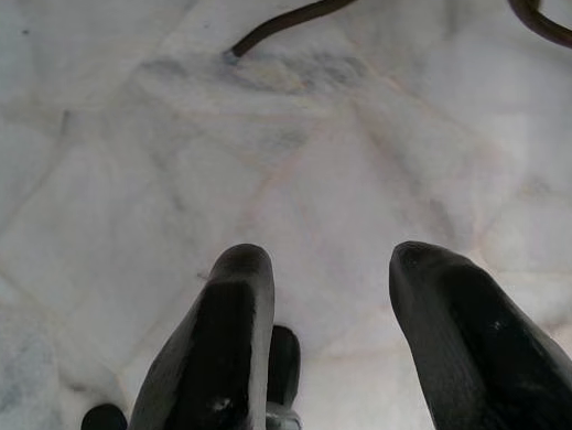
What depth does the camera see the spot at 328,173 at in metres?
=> 0.716
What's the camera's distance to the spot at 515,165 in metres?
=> 0.701
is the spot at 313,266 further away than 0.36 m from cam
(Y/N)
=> Y.
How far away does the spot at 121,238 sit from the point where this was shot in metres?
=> 0.723
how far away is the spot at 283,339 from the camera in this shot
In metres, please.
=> 0.652
